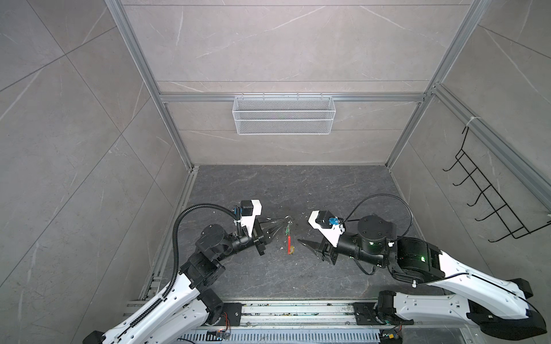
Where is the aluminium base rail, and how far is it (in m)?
(255, 313), 0.765 m
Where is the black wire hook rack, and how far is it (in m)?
(475, 175), 0.734 m
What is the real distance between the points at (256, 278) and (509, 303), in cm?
70.3
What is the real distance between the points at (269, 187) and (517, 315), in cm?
91.7
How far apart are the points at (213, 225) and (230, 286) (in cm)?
44.4
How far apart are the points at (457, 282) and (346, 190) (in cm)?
73.6
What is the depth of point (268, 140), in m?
1.14
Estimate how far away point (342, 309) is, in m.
0.77
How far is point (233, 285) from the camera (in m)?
0.82
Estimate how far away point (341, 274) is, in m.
0.85
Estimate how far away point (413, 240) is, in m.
0.43
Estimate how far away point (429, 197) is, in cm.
97.9
